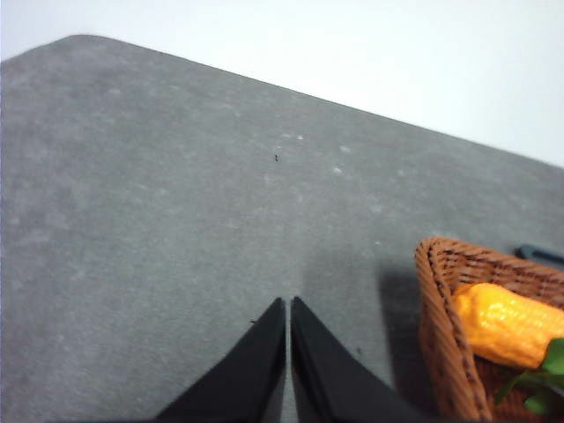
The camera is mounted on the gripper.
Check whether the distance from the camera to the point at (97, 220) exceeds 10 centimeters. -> Yep.
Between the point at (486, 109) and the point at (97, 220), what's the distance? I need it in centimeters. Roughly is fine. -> 69
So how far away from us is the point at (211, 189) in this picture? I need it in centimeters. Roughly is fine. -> 39
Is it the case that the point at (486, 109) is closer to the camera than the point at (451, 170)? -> Nope.
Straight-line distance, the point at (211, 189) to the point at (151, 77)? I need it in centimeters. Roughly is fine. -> 29
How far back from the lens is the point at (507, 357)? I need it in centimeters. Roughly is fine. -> 26
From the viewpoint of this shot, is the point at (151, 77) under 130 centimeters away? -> Yep.
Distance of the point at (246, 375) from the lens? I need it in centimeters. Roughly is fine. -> 8
